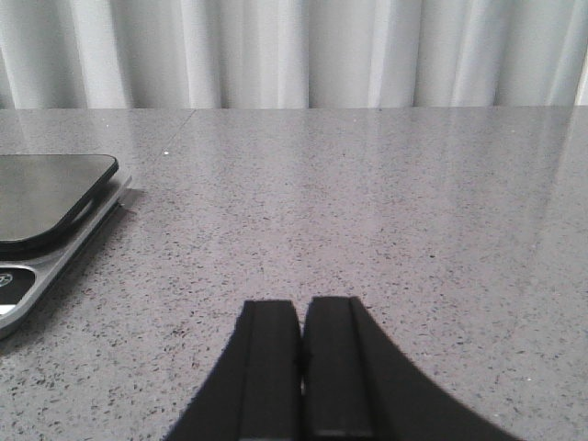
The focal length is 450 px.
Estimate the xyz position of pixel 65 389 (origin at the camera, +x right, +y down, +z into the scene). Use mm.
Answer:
(-102, 81, 206)

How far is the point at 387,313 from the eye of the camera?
9.94 inches

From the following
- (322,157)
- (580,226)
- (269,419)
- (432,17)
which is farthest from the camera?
(432,17)

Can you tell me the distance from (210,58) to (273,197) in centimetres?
35.9

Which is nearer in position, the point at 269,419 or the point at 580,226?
the point at 269,419

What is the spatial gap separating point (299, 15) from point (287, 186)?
329 mm

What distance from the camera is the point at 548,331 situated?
0.787 ft

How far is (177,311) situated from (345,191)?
0.657ft

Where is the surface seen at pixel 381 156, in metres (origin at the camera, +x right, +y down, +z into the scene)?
(0.097, -0.057, 0.485)

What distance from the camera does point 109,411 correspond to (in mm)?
196

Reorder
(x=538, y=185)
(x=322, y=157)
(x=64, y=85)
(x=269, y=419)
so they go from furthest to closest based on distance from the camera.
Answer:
1. (x=64, y=85)
2. (x=322, y=157)
3. (x=538, y=185)
4. (x=269, y=419)

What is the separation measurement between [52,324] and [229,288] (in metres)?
0.10

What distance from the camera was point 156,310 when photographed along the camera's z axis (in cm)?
25.6

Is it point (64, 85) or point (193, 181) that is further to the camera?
point (64, 85)

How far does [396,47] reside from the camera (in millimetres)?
652

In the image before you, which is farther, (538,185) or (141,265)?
(538,185)

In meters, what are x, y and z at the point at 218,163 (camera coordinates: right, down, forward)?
(-0.076, -0.049, 0.470)

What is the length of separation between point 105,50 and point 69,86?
0.320ft

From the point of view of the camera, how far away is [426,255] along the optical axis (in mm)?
307

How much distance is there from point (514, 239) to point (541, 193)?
0.10 m

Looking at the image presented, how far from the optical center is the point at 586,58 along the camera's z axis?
2.153 feet

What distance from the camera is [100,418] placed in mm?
193

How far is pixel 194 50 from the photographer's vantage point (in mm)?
653
